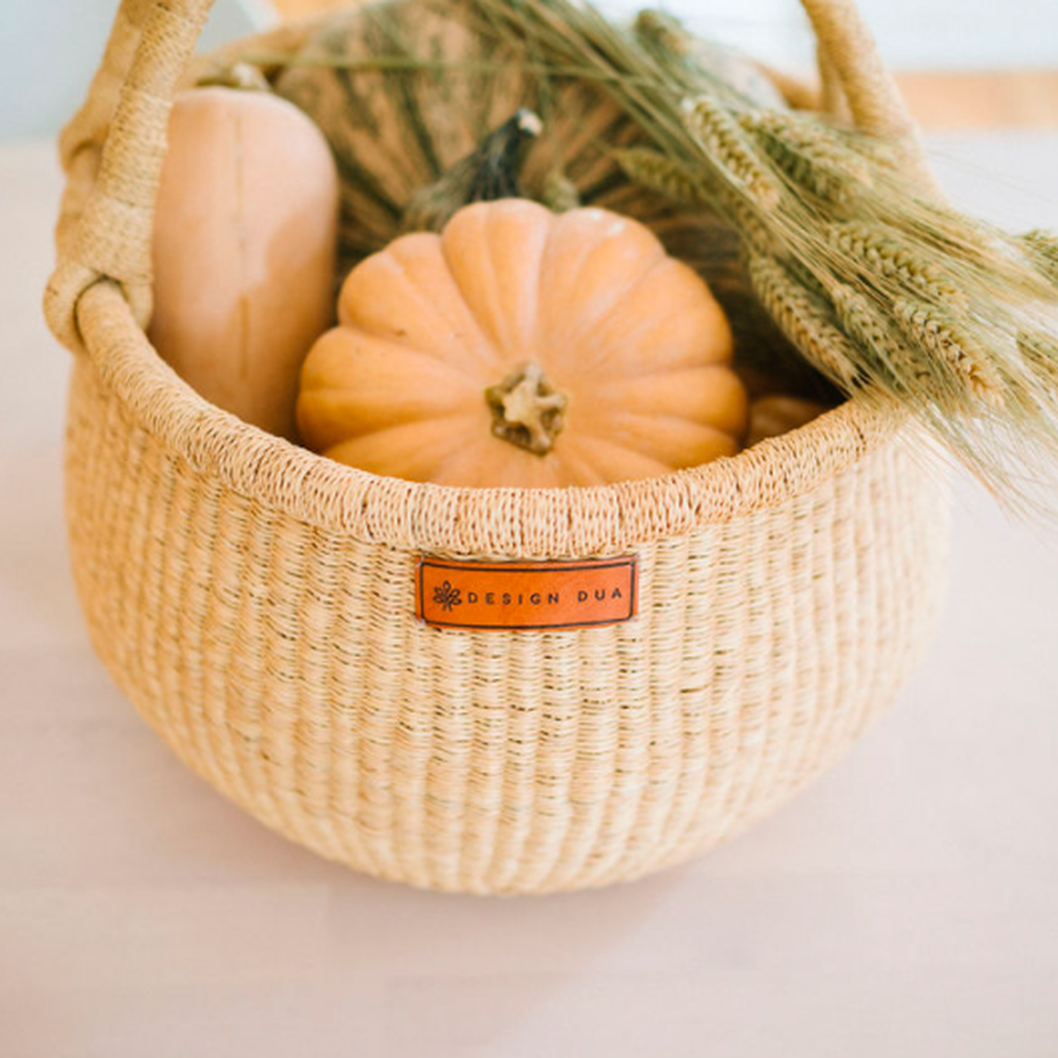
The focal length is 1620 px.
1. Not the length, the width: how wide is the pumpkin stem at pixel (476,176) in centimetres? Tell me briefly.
Probably around 2.1cm.
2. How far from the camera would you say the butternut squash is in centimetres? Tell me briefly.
Looks like 61.8cm.
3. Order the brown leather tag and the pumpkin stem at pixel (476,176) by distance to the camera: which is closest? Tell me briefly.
Pretty sure it's the brown leather tag.
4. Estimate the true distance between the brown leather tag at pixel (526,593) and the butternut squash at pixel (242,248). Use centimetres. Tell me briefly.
Roughly 21.4cm.
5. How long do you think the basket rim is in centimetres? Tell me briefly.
Roughly 23.3cm.
